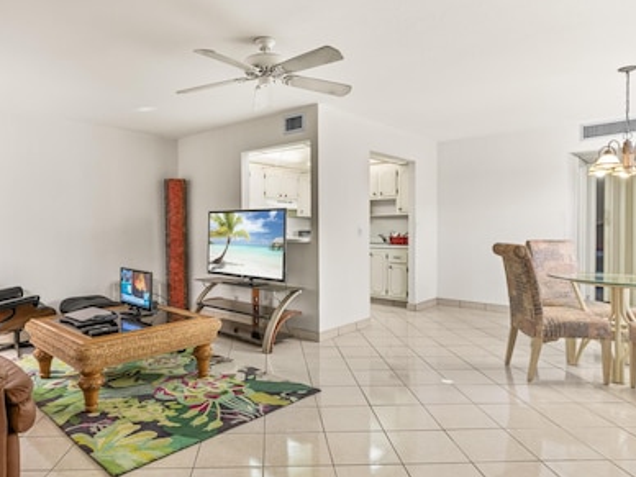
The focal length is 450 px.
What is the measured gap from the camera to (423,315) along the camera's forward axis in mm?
6061

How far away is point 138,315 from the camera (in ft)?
11.6

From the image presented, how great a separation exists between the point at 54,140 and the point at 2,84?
1.28 meters

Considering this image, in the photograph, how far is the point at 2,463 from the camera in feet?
5.87

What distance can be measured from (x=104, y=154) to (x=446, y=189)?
469 centimetres

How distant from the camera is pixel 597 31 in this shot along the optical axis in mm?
3014

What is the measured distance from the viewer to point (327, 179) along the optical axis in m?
4.61

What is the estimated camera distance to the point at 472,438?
8.56 ft

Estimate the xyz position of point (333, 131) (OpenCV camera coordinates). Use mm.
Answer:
(140, -1119, 4677)

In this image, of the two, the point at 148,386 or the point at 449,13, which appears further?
the point at 148,386

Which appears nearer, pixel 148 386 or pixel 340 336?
pixel 148 386

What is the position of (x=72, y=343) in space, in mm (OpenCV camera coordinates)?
(-1566, 665, 2722)

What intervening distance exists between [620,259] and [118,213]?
20.7ft

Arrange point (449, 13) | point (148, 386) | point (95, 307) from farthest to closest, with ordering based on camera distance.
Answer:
point (95, 307) → point (148, 386) → point (449, 13)

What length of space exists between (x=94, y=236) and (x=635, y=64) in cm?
552

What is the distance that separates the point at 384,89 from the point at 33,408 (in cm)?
354

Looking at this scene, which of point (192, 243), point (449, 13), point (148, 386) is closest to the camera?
point (449, 13)

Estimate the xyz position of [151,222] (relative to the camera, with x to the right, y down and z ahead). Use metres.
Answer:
(-2.23, -0.22, 5.75)

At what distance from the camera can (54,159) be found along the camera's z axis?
478cm

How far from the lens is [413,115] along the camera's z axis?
5066 mm

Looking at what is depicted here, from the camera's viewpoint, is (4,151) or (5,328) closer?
(5,328)

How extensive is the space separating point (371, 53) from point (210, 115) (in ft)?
7.34

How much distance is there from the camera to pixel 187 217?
19.1 feet
